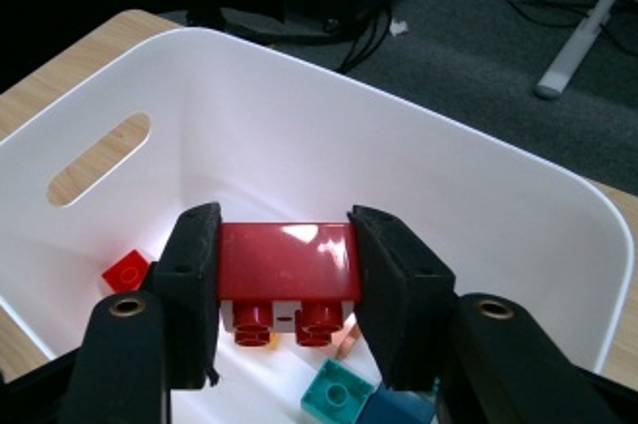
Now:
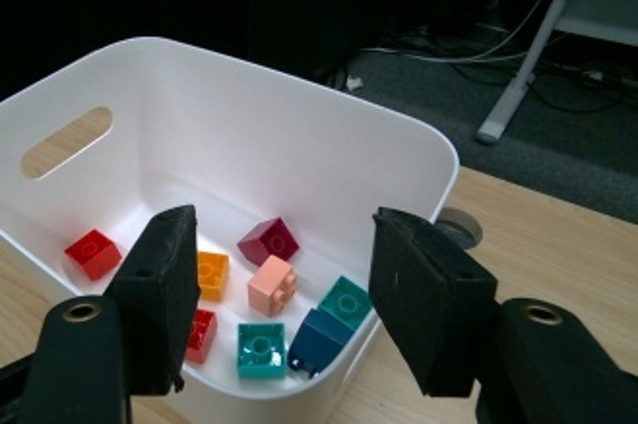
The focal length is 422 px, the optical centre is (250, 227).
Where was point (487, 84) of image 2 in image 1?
[552, 26]
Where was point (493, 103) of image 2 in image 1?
[557, 50]
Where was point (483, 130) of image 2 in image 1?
[544, 83]
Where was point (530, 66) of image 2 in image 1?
[606, 6]
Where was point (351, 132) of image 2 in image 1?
[459, 166]
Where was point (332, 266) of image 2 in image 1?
hidden
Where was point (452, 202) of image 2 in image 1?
hidden
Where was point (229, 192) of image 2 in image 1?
[284, 203]
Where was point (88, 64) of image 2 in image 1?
[121, 66]
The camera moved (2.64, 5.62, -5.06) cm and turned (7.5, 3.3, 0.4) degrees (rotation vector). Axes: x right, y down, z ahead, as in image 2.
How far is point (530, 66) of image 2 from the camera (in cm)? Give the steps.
In image 1: (606, 6)
Lens distortion: small
Corrected for the turn = (606, 6) rotated by (-7.5, -3.3, -0.4) degrees = (547, 78)
Shift in x = 547 - 530 = 17 px
Pixels from centre = 547 - 250 = 297 px
Depth = (focal length * move right - pixels from centre * move ahead) / shift = (422 * 2.64 - 297 * (-5.06)) / 17 = (1114.08 - (-1502.82)) / 17 = 2616.9 / 17 = 153.9 cm
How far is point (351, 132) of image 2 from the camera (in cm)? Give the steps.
In image 1: (459, 166)
Lens distortion: small
Corrected for the turn = (459, 166) rotated by (-7.5, -3.3, -0.4) degrees = (427, 221)
Shift in y = 221 - 132 = 89 px
Pixels from centre = 221 - 227 = -6 px
Depth = (focal length * move down - pixels from centre * move ahead) / shift = (422 * 5.62 - (-6) * (-5.06)) / 89 = (2371.64 - 30.36) / 89 = 2341.28 / 89 = 26.3 cm
